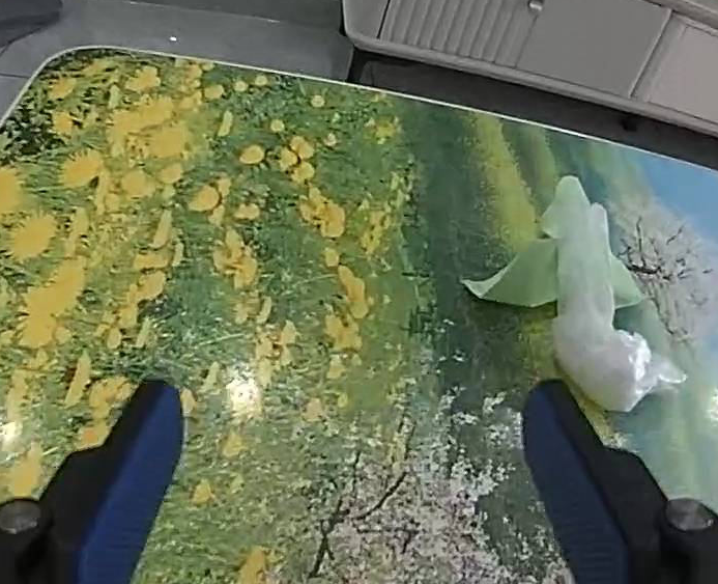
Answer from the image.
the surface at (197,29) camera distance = 130.7 centimeters
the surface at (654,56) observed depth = 119.4 centimeters
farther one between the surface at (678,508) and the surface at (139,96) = the surface at (139,96)
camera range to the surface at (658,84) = 125.2 centimeters
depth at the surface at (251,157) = 32.8 centimeters
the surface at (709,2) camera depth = 113.7 centimeters
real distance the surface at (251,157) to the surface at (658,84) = 123.5 centimeters
